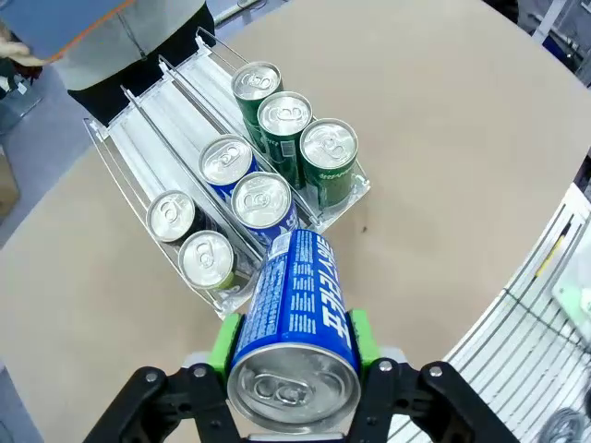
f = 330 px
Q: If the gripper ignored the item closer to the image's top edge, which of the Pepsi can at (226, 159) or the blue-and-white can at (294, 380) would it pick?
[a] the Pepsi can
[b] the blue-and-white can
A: [b] the blue-and-white can
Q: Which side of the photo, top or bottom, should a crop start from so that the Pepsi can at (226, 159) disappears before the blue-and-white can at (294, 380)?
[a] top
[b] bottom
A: [a] top
